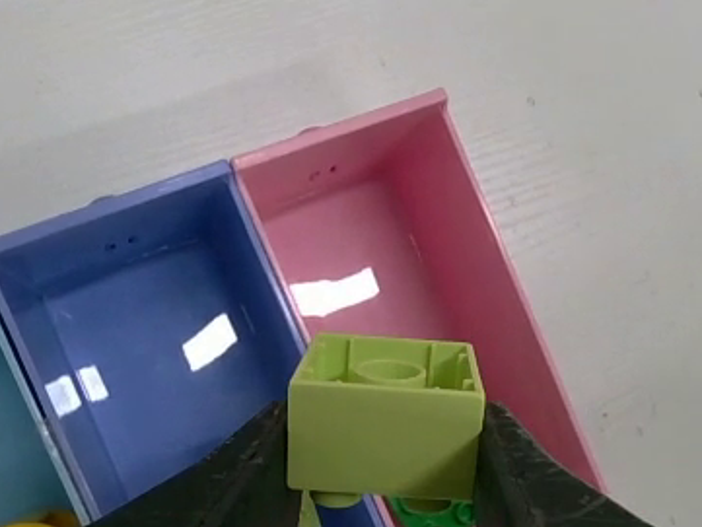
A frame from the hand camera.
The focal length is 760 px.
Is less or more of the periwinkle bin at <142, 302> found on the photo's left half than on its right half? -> More
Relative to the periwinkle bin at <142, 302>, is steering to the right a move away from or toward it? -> Away from
